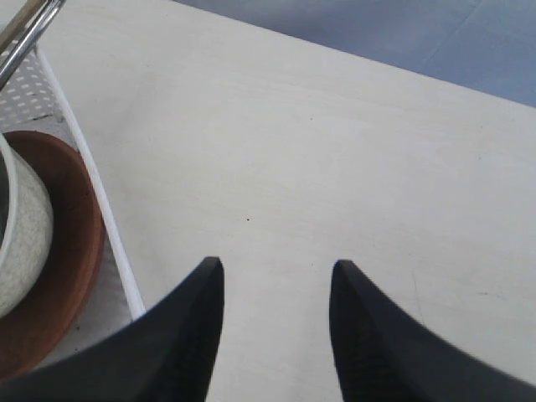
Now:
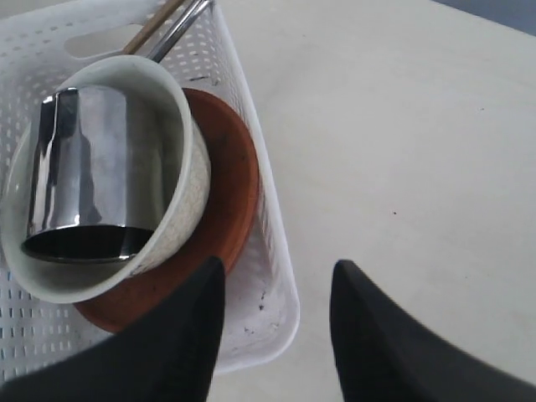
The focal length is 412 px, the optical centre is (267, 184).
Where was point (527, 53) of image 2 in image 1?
[341, 68]
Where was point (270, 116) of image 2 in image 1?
[122, 146]
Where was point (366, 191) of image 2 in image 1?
[221, 204]
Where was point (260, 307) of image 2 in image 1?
hidden
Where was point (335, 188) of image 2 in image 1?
[192, 206]
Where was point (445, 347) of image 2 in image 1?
on the gripper
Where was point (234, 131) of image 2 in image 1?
[74, 168]
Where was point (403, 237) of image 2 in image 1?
[256, 240]
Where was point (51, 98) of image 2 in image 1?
out of view
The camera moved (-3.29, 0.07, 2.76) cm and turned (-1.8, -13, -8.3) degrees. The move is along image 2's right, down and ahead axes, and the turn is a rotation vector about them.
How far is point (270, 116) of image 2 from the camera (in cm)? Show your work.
In image 1: (122, 146)
Lens distortion: small
With the camera's turn undone = (122, 146) rotated by (1.8, 13, 8.3) degrees = (228, 122)
Parallax in x = 228 - 270 = -42 px
Pixels from centre = 228 - 267 = -39 px
Depth = (focal length * move right - pixels from centre * move ahead) / parallax = (412 * (-3.29) - (-39) * 2.76) / (-42) = (-1355.48 - (-107.64)) / (-42) = -1247.84 / (-42) = 29.7 cm
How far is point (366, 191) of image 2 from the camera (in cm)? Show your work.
In image 1: (221, 204)
Lens distortion: small
With the camera's turn undone = (221, 204) rotated by (1.8, 13, 8.3) degrees = (313, 191)
Parallax in x = 313 - 366 = -53 px
Pixels from centre = 313 - 267 = 46 px
Depth = (focal length * move right - pixels from centre * move ahead) / parallax = (412 * (-3.29) - 46 * 2.76) / (-53) = (-1355.48 - 126.96) / (-53) = -1482.44 / (-53) = 28.0 cm
